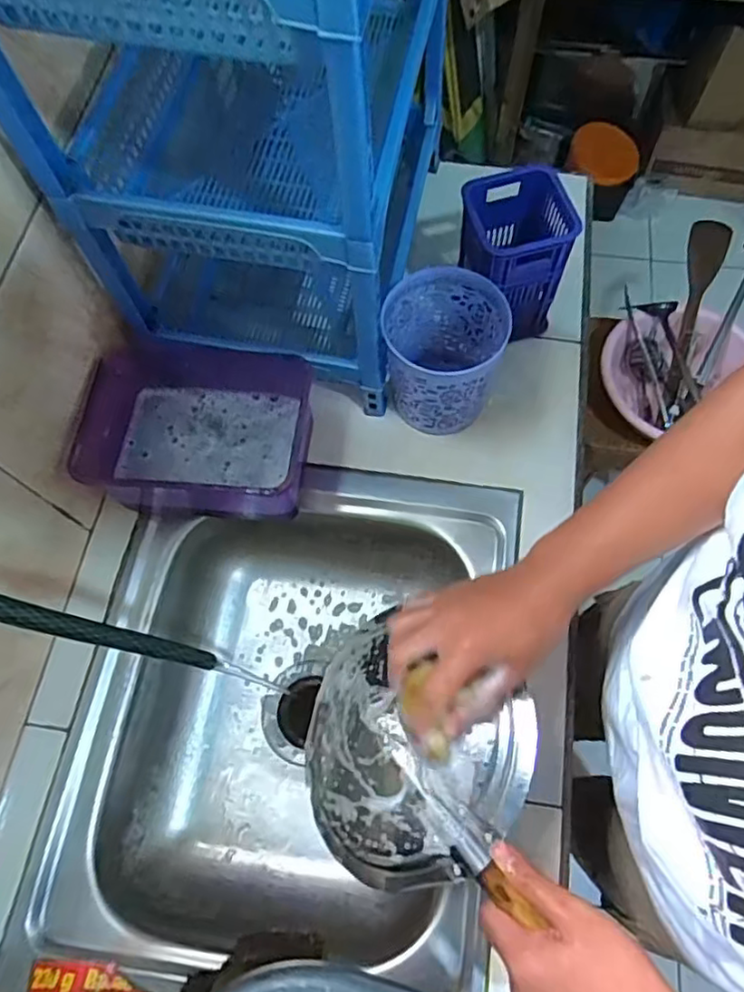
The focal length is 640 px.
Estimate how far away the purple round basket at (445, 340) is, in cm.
68.1
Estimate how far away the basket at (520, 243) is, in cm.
70.7
